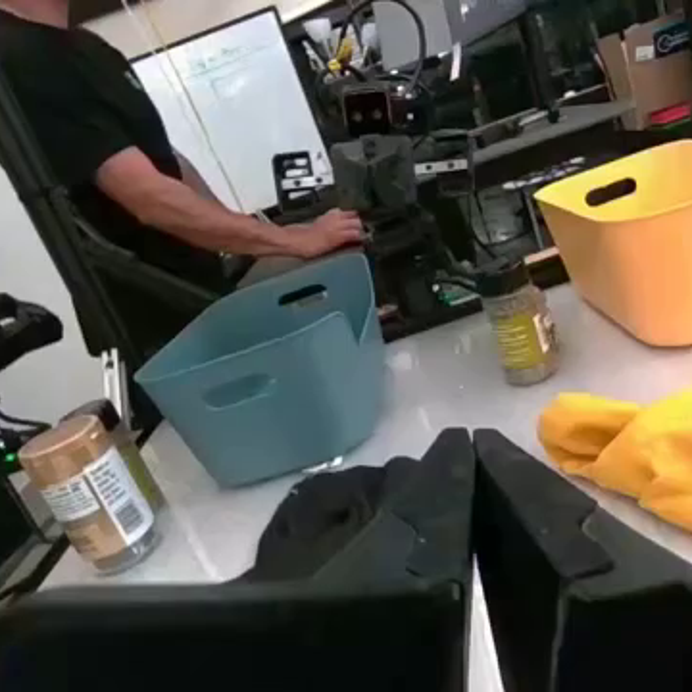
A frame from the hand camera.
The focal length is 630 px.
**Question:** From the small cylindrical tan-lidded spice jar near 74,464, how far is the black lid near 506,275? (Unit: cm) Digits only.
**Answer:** 36.3

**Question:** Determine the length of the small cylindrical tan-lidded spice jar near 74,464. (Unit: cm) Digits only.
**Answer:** 12.2

